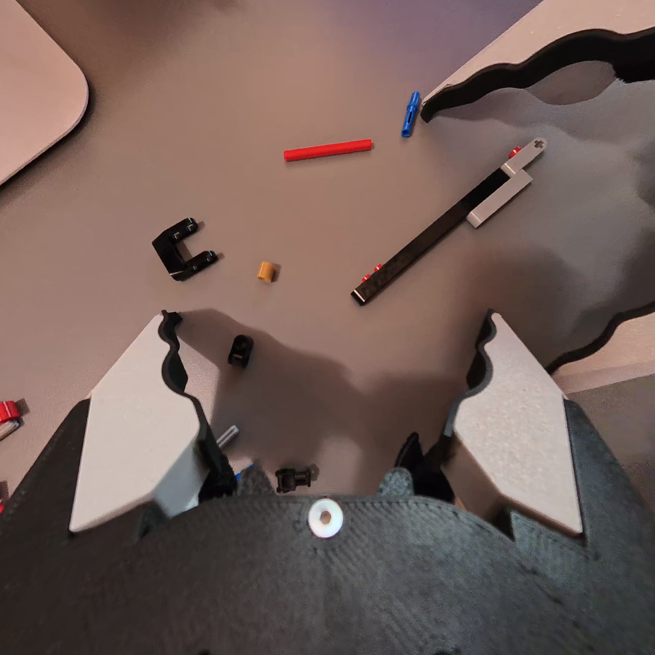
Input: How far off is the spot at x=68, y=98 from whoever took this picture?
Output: 151 millimeters
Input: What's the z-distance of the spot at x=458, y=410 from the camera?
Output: 74 millimeters
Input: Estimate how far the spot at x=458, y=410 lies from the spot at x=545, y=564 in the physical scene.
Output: 33 millimeters
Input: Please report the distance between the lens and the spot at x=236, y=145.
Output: 151 millimeters
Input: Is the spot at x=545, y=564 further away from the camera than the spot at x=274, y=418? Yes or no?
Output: No
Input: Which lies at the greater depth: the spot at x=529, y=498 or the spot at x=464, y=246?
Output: The spot at x=464, y=246
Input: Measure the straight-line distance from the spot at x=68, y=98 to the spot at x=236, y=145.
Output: 96 millimeters
